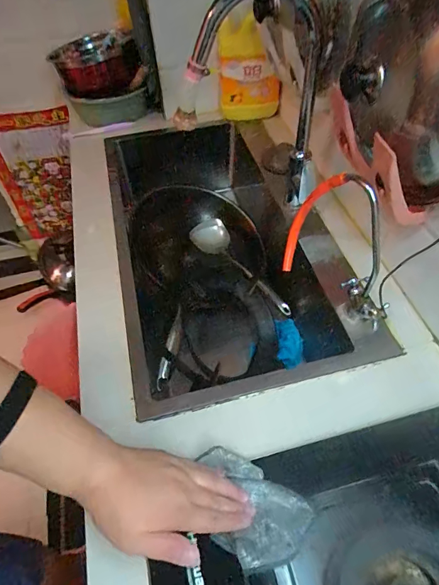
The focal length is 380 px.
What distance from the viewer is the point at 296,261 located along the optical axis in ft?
2.77

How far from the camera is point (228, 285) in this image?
83.2 centimetres

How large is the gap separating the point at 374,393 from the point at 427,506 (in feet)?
0.55

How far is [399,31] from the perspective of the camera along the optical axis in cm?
44.9

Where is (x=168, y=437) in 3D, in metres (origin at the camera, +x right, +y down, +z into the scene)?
(-0.073, 0.209, 0.553)

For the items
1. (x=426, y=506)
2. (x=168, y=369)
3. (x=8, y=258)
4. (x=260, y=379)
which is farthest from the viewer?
(x=8, y=258)

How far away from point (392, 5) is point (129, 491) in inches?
23.90

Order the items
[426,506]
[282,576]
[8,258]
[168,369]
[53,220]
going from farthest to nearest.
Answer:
1. [8,258]
2. [53,220]
3. [168,369]
4. [426,506]
5. [282,576]

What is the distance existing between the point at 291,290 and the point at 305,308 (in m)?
0.05

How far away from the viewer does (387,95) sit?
0.49 metres

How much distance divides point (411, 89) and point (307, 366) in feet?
1.29

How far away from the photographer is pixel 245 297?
826mm

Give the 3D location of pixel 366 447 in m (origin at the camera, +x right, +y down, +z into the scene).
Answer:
(0.193, 0.203, 0.502)

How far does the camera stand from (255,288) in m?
0.84

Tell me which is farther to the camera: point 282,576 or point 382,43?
point 382,43

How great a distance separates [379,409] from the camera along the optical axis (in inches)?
23.02

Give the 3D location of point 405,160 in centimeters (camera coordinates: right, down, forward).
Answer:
(25.0, -17.7, 51.5)

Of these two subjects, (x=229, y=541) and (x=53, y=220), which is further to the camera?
(x=53, y=220)

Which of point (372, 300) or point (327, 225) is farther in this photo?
point (327, 225)

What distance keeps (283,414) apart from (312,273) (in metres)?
0.36

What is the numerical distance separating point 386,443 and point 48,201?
1.51 metres

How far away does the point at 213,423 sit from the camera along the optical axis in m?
0.56

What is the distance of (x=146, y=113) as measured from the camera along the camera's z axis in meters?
1.07
